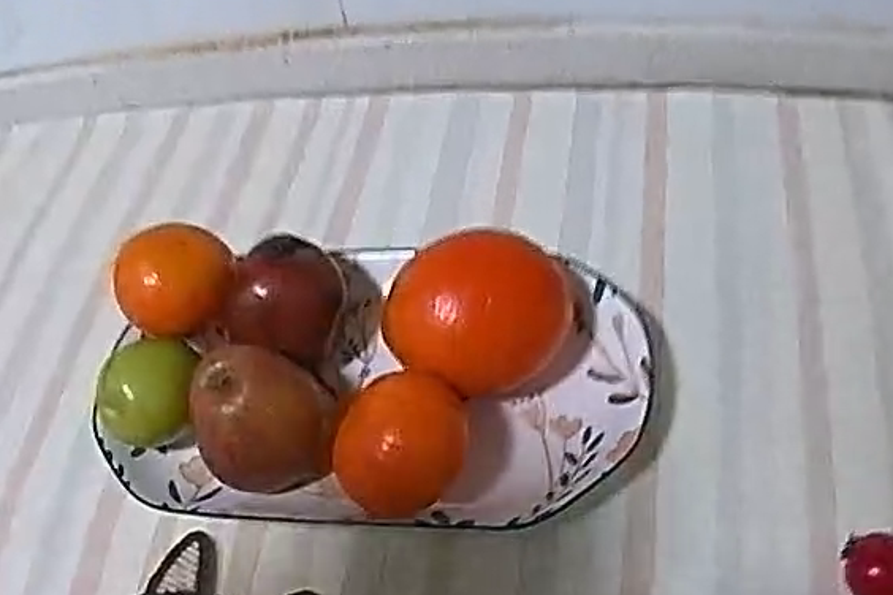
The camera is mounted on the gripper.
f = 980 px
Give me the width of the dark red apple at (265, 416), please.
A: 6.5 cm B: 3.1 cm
A
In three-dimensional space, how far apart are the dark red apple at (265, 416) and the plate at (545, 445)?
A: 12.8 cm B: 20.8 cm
A
